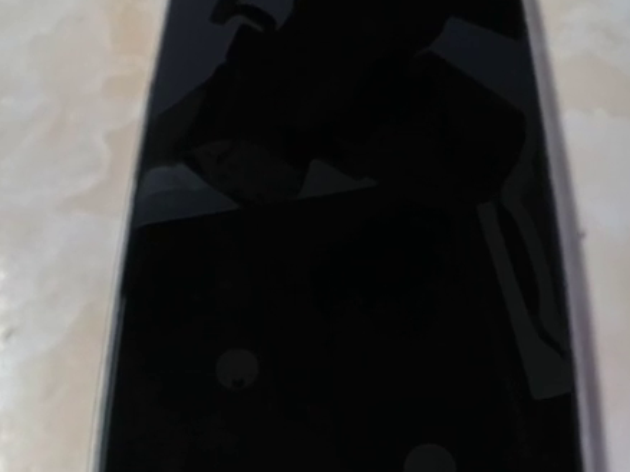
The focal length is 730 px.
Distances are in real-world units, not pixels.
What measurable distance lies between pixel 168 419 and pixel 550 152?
0.264 feet

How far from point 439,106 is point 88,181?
6.6cm

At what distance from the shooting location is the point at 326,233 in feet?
0.403

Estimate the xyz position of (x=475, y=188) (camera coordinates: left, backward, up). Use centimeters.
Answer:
(-2.7, -12.2, 0.8)

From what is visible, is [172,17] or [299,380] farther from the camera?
[172,17]

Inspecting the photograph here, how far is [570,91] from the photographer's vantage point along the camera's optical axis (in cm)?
13.4

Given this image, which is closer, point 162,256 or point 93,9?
point 162,256

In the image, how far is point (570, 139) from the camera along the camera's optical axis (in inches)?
5.07

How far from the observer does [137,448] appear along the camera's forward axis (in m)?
0.112

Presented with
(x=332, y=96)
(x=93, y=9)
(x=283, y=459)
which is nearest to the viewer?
(x=283, y=459)

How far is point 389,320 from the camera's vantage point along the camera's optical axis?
4.57 inches

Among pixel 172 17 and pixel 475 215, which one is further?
pixel 172 17

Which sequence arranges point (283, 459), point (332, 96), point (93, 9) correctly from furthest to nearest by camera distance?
point (93, 9) → point (332, 96) → point (283, 459)

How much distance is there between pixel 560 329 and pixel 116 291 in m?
0.074

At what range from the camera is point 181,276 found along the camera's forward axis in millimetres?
122

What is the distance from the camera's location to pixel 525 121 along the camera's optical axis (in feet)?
0.415

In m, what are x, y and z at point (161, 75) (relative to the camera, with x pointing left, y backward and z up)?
(0.029, -0.135, 0.030)

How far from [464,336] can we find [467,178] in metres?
0.027

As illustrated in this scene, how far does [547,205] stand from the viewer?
12.2 centimetres

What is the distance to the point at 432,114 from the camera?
0.418 feet

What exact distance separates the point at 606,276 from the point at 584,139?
2.7 cm

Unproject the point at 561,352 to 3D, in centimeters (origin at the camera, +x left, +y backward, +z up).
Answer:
(-3.9, -11.3, -1.9)

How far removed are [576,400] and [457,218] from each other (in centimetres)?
3.5
